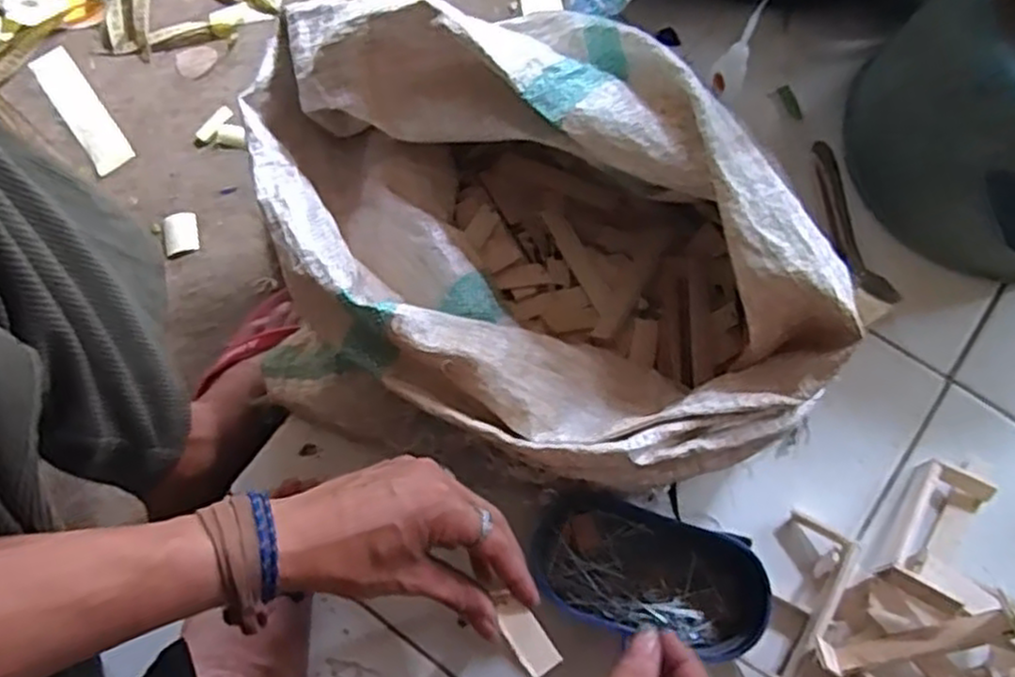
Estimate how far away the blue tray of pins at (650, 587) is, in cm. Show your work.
Edges: (530, 538), (770, 616)
Real size ≈ 17.8 cm
Apparent size = √((770 − 530)² + (616 − 538)²) = 252 px
Focal length ≈ 750 px
Distance from the camera = focal length × real size / apparent size = 750 × 17.8 / 252 = 53.0 cm
